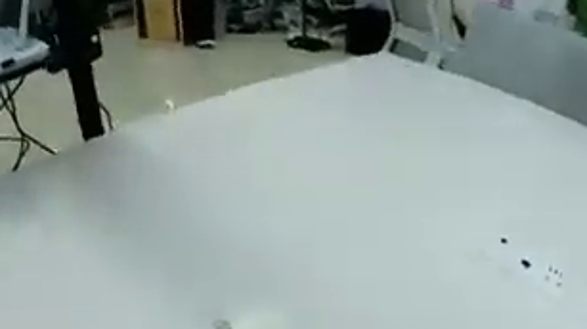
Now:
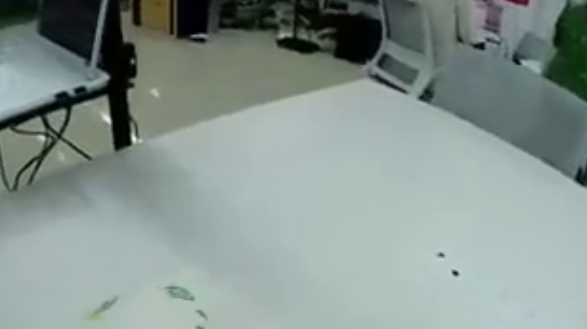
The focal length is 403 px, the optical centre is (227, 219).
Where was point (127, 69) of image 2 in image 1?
[86, 47]
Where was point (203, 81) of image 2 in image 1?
[212, 86]
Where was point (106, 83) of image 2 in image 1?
[43, 54]
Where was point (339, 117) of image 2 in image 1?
[350, 90]
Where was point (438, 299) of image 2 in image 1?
[504, 301]
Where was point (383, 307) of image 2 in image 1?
[428, 320]
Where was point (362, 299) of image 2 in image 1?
[397, 311]
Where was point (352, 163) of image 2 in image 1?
[370, 136]
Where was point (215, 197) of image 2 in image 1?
[191, 186]
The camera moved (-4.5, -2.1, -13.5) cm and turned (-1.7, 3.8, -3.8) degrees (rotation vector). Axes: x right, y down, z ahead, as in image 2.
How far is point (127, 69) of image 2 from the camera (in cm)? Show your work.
Same point in image 1: (86, 47)
Lens distortion: too large to triangulate
Estimated depth ≈ 62.4 cm
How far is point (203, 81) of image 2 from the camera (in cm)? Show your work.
Same point in image 1: (212, 86)
Lens distortion: too large to triangulate
Estimated depth ≈ 297.1 cm
